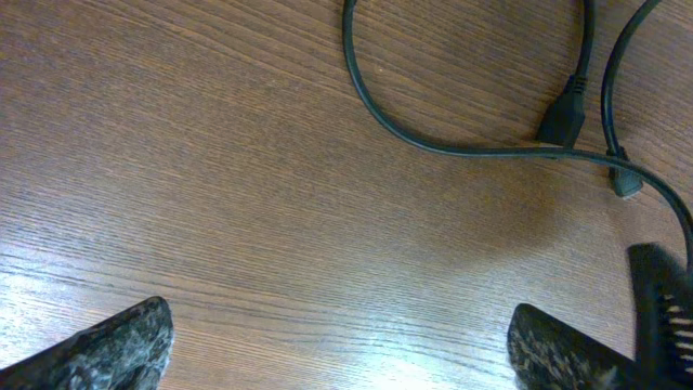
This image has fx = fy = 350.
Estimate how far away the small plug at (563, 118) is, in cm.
21.4
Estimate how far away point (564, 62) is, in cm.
21.5
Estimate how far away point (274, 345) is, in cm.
24.6
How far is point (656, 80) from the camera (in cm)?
22.5
